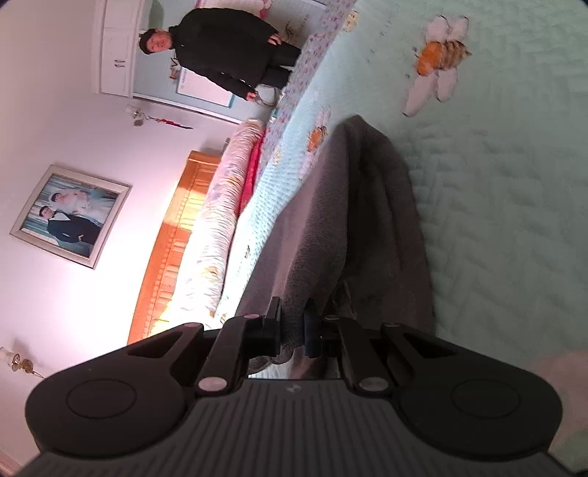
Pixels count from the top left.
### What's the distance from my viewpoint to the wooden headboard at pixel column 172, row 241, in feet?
5.4 feet.

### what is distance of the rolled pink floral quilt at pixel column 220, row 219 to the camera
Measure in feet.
4.4 feet.

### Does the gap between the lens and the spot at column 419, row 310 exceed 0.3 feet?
Yes.

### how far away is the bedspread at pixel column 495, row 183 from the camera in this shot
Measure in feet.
0.4 feet.

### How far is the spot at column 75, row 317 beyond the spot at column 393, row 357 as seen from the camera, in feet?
3.9 feet.

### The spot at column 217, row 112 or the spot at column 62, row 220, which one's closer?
The spot at column 62, row 220.

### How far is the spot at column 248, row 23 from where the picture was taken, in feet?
3.9 feet.

